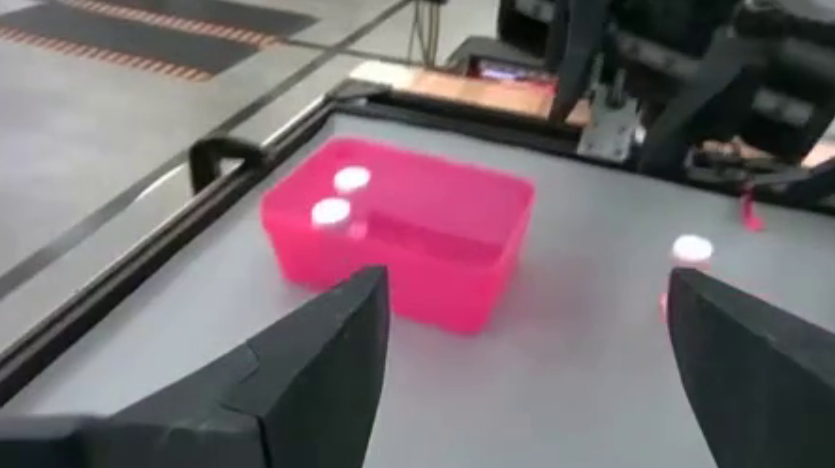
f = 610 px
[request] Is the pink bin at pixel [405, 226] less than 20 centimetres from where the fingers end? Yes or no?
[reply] no
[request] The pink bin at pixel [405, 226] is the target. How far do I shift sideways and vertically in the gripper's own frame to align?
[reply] 7.3 centimetres left and 16.0 centimetres down
